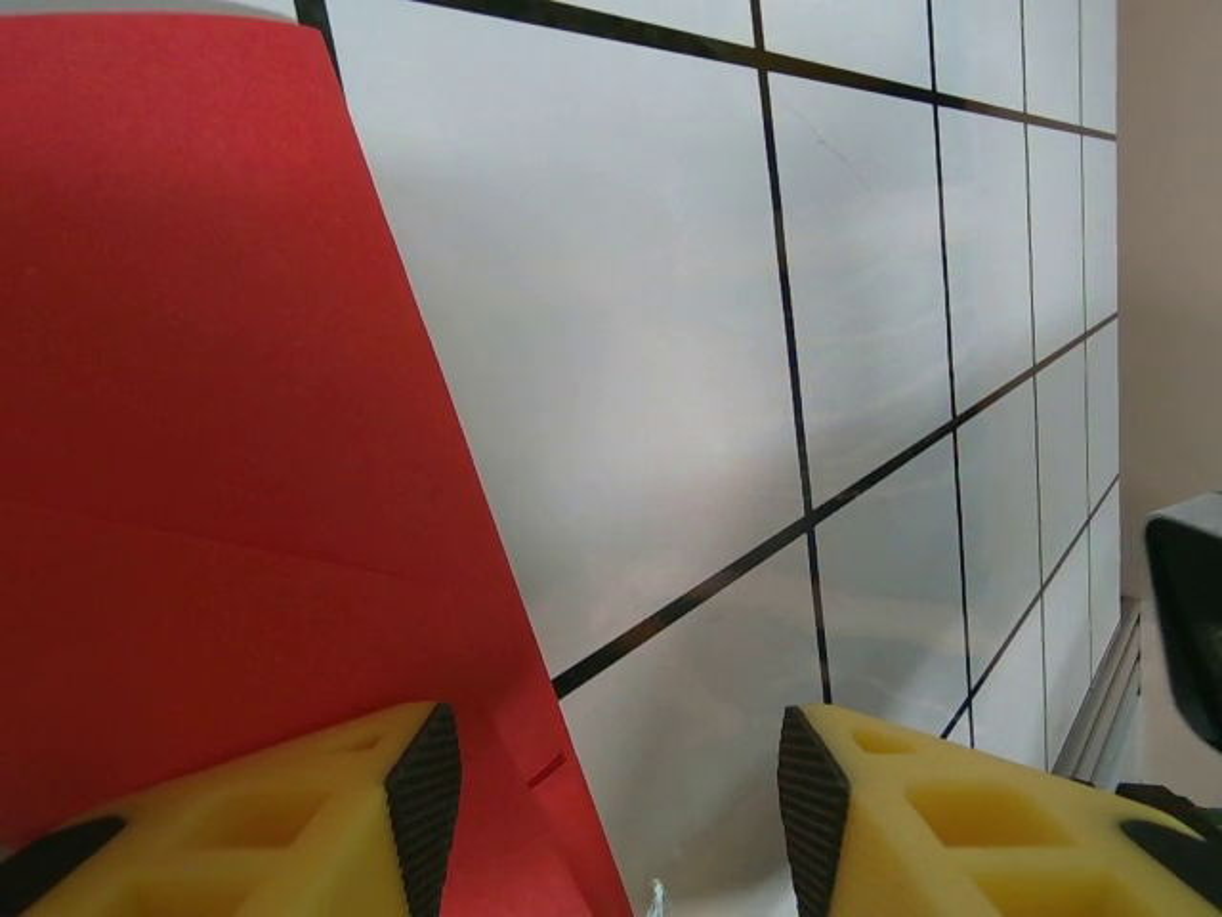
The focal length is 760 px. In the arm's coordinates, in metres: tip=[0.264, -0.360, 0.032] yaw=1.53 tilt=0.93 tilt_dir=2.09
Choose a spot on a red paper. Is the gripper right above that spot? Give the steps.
Red paper: at (252, 554)
Spot straight below the gripper: (507, 700)
Offset right in the image ≈ -0.036 m
Offset up in the image ≈ 0.025 m
Image right, in the arm's axes = (cos(yaw), sin(yaw)) = (cos(1.53), sin(1.53)) = (0.041, 0.999)
Image up, in the arm's axes = (-sin(yaw), cos(yaw)) = (-0.999, 0.041)
Move = offset right * image right + offset up * image up = -0.036 * (0.041, 0.999) + 0.025 * (-0.999, 0.041) = (-0.026, -0.035) m
New position = tip + move = (0.264, -0.360) + (-0.026, -0.035) = (0.238, -0.395) m
Distance to move = sqrt((-0.026)^2 + (-0.035)^2) = 0.044 m
Lined up (within 0.02 m)? 0.044 >= 0.02, so no
